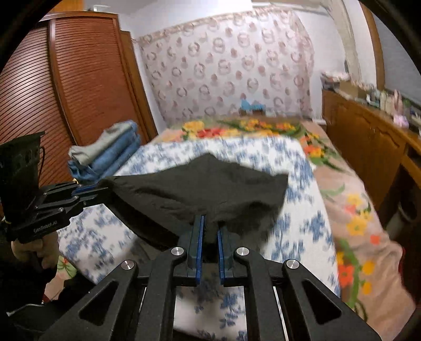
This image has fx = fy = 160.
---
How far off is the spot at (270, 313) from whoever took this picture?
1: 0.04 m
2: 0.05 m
1: 0.04 m

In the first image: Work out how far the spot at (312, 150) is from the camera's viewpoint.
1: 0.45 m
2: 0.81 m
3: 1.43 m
2: 0.81 m

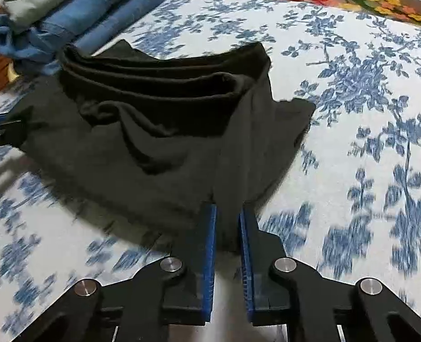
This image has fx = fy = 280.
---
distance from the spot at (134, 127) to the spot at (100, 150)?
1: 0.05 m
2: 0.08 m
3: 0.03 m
3: 0.03 m

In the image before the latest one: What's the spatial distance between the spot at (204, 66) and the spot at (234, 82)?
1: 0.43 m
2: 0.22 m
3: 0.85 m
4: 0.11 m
1: 0.43 m

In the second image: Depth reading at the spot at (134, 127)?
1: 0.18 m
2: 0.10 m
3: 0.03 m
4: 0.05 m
1: 0.18 m

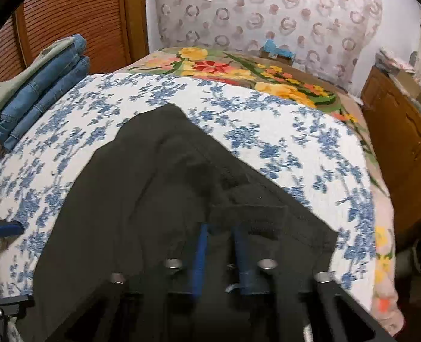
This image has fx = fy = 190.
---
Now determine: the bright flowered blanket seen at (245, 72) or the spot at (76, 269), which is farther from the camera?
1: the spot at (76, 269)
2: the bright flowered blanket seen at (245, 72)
2: the bright flowered blanket seen at (245, 72)

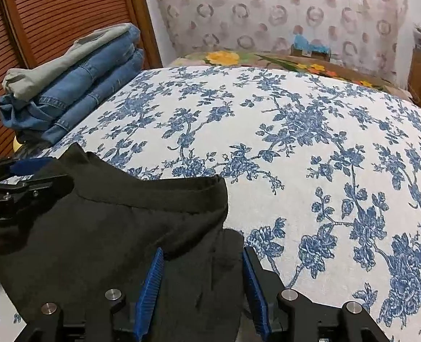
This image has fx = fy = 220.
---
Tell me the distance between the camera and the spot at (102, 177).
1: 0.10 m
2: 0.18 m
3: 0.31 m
2: 0.18 m

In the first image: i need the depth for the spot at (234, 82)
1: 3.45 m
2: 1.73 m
2: 1.73 m

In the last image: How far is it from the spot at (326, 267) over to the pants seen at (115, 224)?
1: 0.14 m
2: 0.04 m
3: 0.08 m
1: 0.14 m

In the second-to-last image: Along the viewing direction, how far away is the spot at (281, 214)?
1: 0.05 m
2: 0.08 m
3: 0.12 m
3: 0.12 m

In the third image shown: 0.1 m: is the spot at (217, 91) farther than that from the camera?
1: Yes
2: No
1: Yes

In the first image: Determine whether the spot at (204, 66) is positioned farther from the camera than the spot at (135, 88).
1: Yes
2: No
1: Yes

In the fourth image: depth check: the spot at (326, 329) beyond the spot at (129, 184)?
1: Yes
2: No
2: No

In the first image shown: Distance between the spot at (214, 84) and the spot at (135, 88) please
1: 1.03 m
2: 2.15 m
1: 1.03 m

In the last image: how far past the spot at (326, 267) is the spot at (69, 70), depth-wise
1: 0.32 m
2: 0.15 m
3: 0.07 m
2: 0.15 m

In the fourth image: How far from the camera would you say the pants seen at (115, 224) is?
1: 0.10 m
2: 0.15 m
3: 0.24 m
2: 0.15 m

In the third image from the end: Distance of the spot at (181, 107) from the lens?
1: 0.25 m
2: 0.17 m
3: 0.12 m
2: 0.17 m

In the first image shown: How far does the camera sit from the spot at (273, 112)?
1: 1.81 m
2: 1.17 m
1: 1.81 m

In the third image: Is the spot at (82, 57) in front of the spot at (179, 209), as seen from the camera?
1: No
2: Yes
1: No

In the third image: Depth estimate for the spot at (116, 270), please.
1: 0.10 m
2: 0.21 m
1: 0.10 m

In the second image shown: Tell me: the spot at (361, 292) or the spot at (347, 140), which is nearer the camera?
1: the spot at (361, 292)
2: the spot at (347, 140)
1: the spot at (361, 292)

